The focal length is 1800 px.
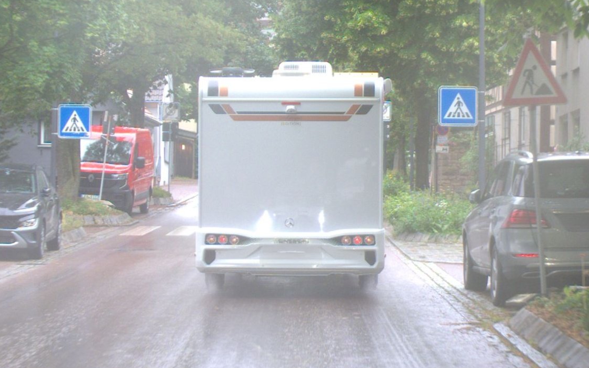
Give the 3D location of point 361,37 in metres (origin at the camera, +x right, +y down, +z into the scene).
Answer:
(1.72, -3.74, 46.22)

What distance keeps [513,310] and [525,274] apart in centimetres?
66

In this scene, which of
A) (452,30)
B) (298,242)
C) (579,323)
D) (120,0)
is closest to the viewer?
(579,323)

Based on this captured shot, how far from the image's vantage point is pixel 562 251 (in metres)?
19.5

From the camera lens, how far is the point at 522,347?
1604cm

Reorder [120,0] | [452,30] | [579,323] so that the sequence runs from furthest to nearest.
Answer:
[452,30], [120,0], [579,323]

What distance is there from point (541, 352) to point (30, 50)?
2231 cm

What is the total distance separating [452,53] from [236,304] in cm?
2660

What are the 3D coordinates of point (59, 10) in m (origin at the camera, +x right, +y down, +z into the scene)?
(-4.21, -3.08, 32.39)

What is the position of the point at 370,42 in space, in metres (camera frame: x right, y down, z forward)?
(1.95, -3.60, 46.26)

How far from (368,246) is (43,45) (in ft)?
50.0

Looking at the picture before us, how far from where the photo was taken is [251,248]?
68.6 ft

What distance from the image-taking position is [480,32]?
45976mm

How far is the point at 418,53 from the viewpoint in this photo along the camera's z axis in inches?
1818

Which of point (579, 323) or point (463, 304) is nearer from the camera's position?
point (579, 323)

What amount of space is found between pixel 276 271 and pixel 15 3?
43.6 feet

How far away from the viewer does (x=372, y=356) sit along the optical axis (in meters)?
20.9

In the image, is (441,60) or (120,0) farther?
(441,60)

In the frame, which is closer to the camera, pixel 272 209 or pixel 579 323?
pixel 579 323

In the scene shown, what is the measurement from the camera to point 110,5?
1301 inches

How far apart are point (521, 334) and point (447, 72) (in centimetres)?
2957

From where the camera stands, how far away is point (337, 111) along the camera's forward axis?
2097 centimetres

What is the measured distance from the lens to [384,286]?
21.1 m
